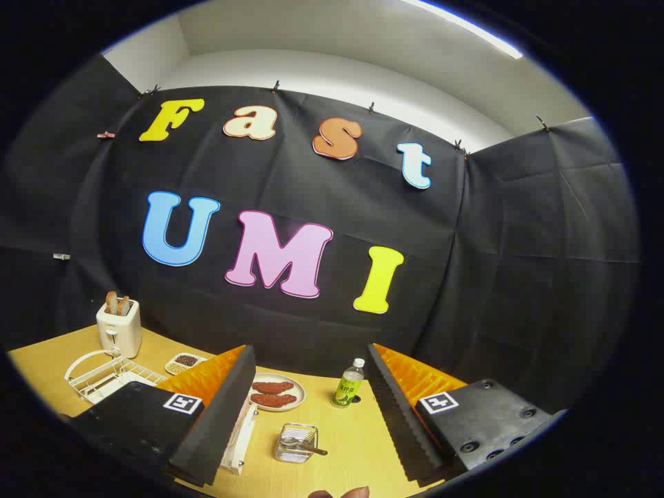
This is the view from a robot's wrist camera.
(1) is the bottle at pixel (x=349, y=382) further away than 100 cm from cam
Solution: No.
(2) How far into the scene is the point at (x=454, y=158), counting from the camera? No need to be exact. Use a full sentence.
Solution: The distance from the camera to the point at (x=454, y=158) comes out to 95 cm.
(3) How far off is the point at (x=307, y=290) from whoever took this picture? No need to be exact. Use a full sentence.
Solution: Seen from the camera, the point at (x=307, y=290) lies at a depth of 78 cm.
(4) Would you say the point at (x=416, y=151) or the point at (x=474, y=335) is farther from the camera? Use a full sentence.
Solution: Checking the point at (x=416, y=151) against the point at (x=474, y=335), the farther from the camera turns out to be the point at (x=416, y=151).
